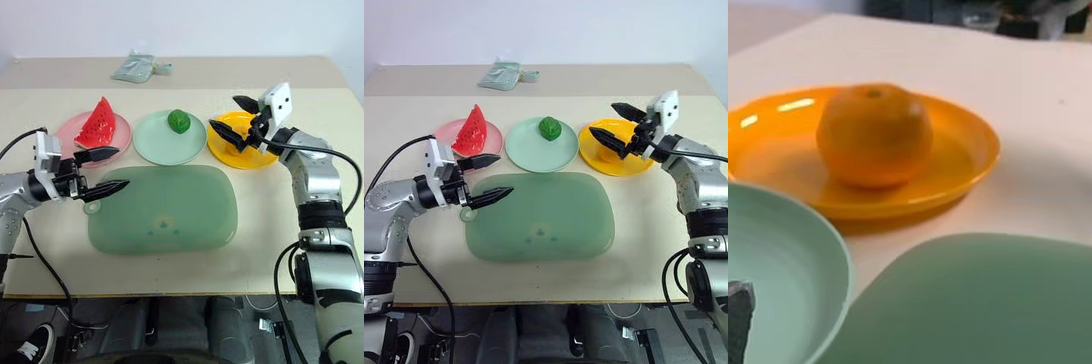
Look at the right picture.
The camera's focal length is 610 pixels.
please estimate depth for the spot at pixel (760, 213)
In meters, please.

0.329

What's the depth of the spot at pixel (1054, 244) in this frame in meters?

0.338

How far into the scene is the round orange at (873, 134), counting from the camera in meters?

0.362

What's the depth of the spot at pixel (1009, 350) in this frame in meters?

0.256

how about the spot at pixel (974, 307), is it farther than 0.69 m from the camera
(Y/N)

N

